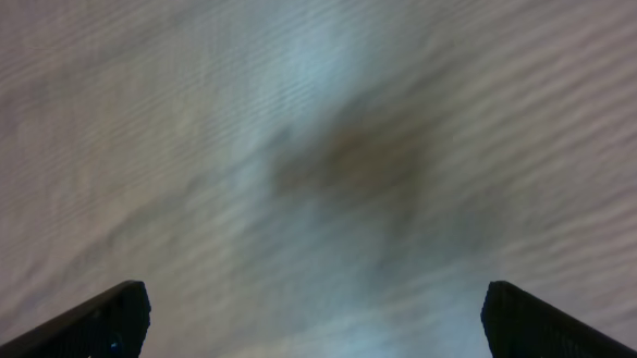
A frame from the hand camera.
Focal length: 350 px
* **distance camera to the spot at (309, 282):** 22 centimeters
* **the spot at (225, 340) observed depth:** 24 centimeters
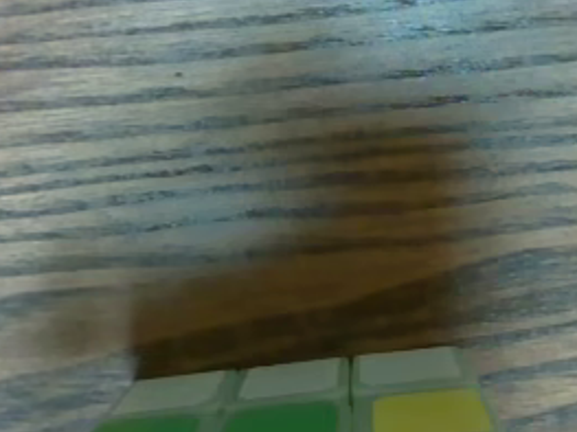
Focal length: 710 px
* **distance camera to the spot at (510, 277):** 11 centimeters
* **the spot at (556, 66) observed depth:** 11 centimeters
